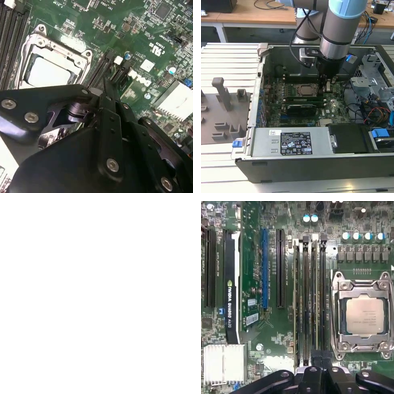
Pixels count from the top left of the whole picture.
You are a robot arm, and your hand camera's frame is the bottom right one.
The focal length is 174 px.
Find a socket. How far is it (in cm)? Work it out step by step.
Pixel: (364, 312)
Endpoints: (364, 279), (364, 351)
Size in the image = 351 - 279 = 72 px
Physical size ≈ 8.3 cm
Distance from the camera = focal length · physical size / size in the image = 174 · 8.3 / 72 = 20.1 cm
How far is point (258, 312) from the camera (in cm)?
17.5
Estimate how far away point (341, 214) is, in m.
0.205
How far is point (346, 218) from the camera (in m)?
0.206
